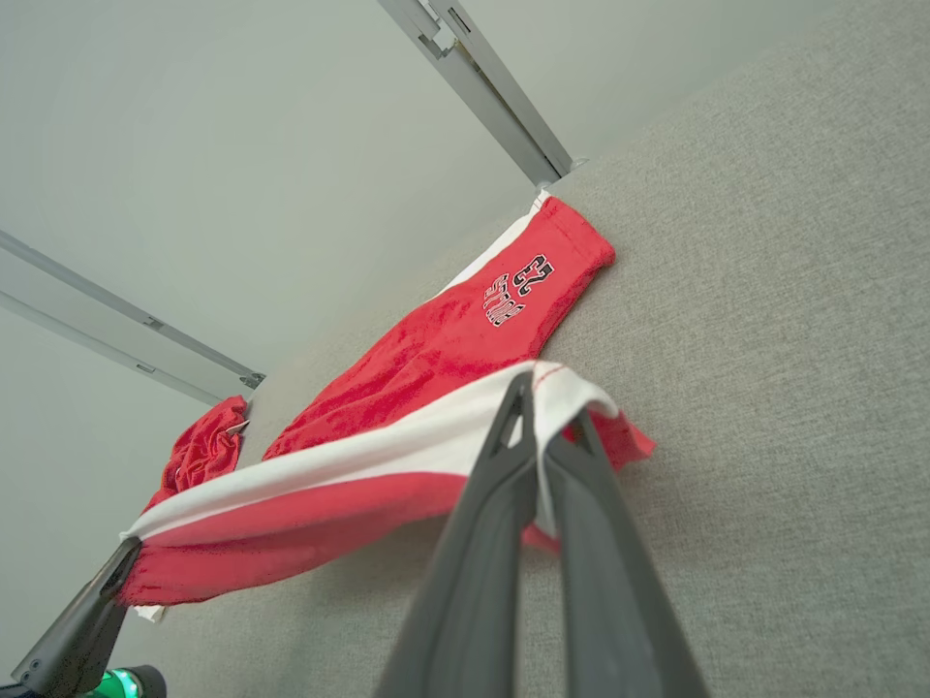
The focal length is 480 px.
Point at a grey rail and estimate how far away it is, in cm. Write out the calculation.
Position in the image: (486, 86)
Endpoints: (459, 97), (503, 61)
Span in pixels = sqrt((503 - 459)**2 + (97 - 61)**2) = 57 px
True span ~ 7.9 cm
Distance from the camera = focal length * true span / span in pixels = 480 * 7.9 / 57 = 66.5 cm
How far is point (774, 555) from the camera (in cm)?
17.6
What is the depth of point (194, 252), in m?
0.972
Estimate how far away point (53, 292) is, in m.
1.041
